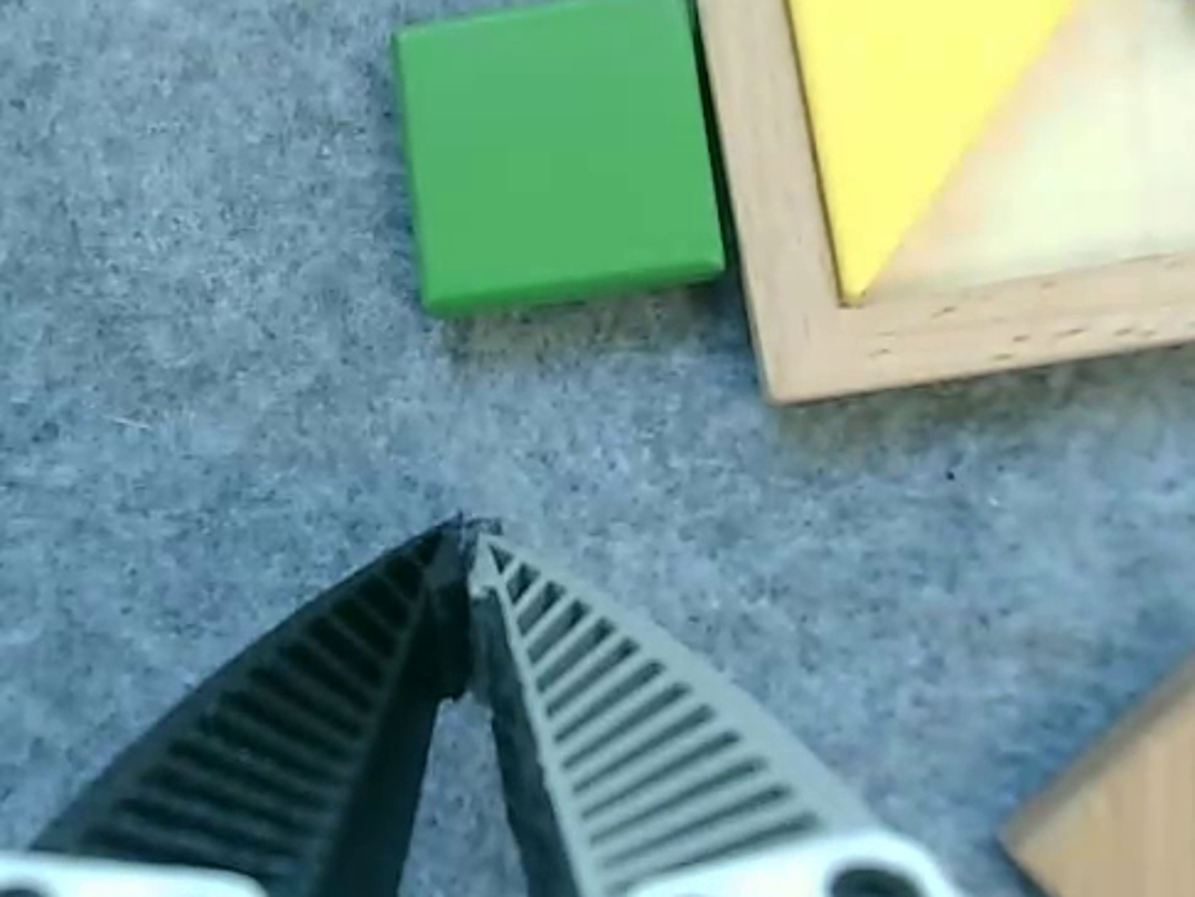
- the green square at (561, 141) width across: 3.4 centimeters
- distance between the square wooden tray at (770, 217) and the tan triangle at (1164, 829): 7.5 centimeters
